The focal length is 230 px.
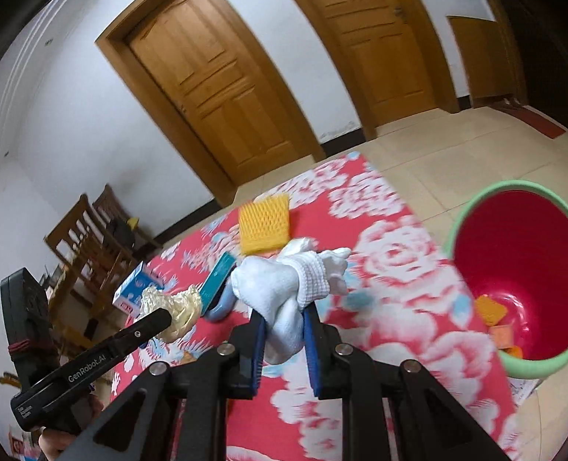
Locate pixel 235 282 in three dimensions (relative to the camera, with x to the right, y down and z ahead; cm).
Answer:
(-2.6, 2.8, 11.8)

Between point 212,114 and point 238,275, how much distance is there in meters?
1.948

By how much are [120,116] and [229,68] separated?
0.959 meters

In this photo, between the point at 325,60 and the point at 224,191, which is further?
the point at 224,191

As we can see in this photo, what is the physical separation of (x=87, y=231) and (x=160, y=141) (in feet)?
2.962

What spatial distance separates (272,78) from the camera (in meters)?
1.305

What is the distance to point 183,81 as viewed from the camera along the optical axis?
1.459m

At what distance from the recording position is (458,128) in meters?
1.175

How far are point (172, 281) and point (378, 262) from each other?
0.372 metres

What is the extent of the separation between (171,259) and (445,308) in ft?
1.671

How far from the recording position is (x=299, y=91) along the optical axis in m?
1.369

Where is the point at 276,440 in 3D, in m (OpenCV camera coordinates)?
(-0.006, 0.173, 0.127)

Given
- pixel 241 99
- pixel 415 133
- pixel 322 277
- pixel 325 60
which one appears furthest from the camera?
pixel 241 99

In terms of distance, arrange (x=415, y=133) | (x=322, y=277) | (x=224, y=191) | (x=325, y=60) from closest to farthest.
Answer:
(x=322, y=277) < (x=325, y=60) < (x=415, y=133) < (x=224, y=191)

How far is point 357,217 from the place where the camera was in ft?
0.899

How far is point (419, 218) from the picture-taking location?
2.898 ft

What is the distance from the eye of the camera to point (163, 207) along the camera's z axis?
1936 mm

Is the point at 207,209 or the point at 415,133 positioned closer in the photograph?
the point at 415,133

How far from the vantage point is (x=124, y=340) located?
0.119 meters

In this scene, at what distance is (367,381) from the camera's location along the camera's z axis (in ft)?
0.187

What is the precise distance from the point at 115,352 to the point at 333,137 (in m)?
1.763

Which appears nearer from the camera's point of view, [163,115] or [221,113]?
[163,115]

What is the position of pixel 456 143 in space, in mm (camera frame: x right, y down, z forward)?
(1122, -603, 1084)
